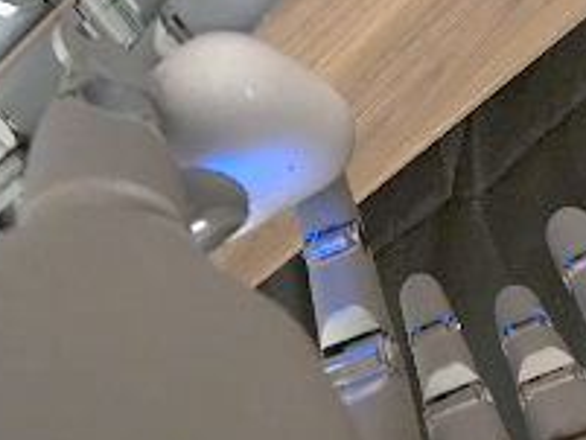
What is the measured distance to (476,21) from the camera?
448mm

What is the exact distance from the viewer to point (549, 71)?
0.517 m

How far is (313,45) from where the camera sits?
0.417 m

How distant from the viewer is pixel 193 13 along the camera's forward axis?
0.170 meters

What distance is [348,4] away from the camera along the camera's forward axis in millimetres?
393

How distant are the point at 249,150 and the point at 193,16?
4.7cm

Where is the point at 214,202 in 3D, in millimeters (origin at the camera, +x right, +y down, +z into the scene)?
(-15, -3, 140)

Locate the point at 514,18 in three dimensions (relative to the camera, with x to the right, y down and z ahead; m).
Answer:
(0.159, -0.130, 0.460)

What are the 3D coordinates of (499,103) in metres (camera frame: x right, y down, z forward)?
(0.180, -0.091, 0.552)

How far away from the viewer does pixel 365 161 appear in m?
0.579

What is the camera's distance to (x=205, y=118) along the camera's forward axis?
133mm

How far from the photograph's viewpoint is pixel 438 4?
0.418m

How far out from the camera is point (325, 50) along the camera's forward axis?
0.425 metres
